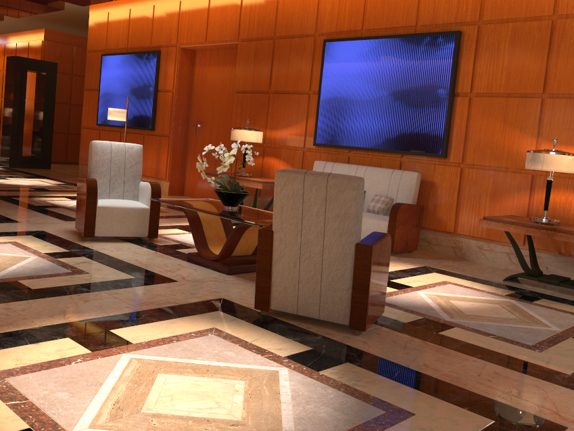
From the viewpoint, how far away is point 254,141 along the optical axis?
822 cm

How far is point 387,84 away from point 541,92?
187 centimetres

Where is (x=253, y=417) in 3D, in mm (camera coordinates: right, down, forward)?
(-135, 815, 2461)

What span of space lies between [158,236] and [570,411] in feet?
14.8

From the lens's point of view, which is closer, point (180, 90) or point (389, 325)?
point (389, 325)

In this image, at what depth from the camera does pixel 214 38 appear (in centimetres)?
970

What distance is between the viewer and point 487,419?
268cm

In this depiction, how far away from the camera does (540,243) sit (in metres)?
6.30

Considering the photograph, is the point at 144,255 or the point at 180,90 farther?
the point at 180,90

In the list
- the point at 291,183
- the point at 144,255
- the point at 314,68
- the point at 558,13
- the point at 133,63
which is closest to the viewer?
the point at 291,183

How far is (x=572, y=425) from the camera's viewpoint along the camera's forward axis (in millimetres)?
2710

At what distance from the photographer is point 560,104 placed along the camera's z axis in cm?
612

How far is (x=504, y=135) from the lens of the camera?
6514 millimetres

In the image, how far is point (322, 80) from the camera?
8138 mm

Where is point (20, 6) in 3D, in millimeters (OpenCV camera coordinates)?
(-5168, -4051, 11337)

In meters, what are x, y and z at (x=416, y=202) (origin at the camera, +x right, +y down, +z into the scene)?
(1.56, -0.16, 7.26)

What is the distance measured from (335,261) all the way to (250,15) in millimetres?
6506

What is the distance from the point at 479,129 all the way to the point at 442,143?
0.44 m

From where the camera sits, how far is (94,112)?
485 inches

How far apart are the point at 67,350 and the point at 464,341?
235 centimetres

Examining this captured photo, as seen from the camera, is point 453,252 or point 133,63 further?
point 133,63

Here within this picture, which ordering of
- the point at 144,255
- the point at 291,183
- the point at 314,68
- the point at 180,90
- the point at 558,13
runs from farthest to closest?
the point at 180,90
the point at 314,68
the point at 558,13
the point at 144,255
the point at 291,183

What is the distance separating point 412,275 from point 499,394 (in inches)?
107
